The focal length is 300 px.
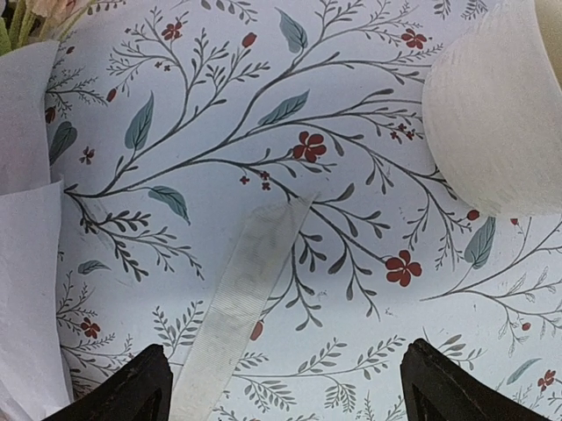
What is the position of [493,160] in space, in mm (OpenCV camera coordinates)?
(81, -18, 94)

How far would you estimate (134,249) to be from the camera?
143mm

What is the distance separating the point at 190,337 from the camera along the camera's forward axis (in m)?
0.142

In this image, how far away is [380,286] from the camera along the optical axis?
13.9 cm

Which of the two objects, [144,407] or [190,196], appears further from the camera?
[190,196]

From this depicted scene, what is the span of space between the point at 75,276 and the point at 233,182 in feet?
0.366

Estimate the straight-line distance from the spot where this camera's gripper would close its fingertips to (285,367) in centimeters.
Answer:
5.5

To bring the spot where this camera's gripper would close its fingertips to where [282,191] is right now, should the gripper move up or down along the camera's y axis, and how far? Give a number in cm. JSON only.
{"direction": "up", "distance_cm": 6.0}

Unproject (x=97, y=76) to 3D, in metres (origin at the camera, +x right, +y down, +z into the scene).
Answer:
(-0.113, -0.081, 0.146)

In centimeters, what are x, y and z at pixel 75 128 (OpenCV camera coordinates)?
(-12.4, -4.8, 14.6)

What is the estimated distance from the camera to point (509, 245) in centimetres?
13.6

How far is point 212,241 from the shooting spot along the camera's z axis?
14.2 cm

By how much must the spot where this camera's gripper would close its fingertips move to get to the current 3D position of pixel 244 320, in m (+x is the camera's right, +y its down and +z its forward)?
(-0.020, 0.003, 0.047)

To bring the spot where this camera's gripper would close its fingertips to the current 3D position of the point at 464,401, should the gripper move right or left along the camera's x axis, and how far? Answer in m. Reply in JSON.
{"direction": "right", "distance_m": 0.044}

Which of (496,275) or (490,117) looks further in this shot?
(496,275)

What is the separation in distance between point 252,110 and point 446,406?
14.5 centimetres

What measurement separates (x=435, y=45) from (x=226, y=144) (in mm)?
131

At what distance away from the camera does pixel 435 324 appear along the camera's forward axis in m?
0.137

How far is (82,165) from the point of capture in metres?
0.146

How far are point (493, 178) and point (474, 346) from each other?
0.333ft

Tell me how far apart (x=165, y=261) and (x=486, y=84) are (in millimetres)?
161

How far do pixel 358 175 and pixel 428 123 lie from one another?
4.4 cm

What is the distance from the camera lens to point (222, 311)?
0.462 ft

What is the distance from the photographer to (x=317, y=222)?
14.0 cm

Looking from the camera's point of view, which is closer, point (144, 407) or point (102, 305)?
point (144, 407)
